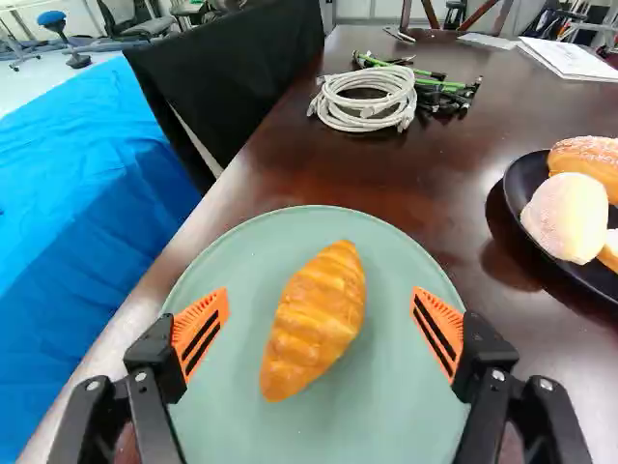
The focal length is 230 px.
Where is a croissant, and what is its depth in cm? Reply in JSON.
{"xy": [314, 324], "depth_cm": 16.2}
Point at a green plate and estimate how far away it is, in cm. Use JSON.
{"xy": [387, 387], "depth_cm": 17.0}
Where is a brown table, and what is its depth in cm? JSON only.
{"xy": [532, 111], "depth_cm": 42.1}
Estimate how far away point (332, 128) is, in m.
0.397
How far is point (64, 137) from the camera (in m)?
0.800
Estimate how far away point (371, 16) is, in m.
2.997
